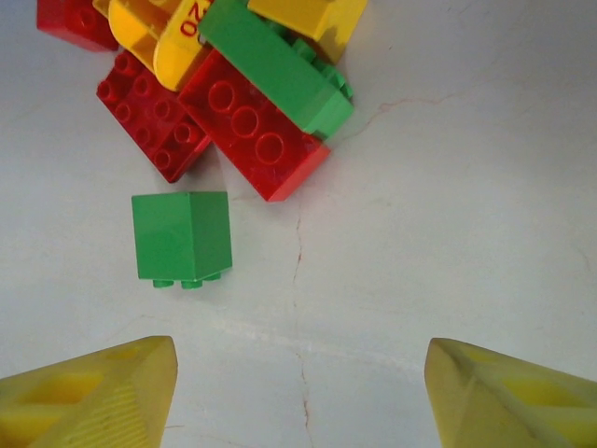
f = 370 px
For someone standing opposite the camera and facing it, is the single green cube at column 182, row 236 to their left or right of the long green brick at column 275, row 65?
A: left
B: right
B: right
Starting at the middle of the photo, does the path to the single green cube at column 182, row 236 head towards or away from the left border?
A: away from
B: towards
B: towards
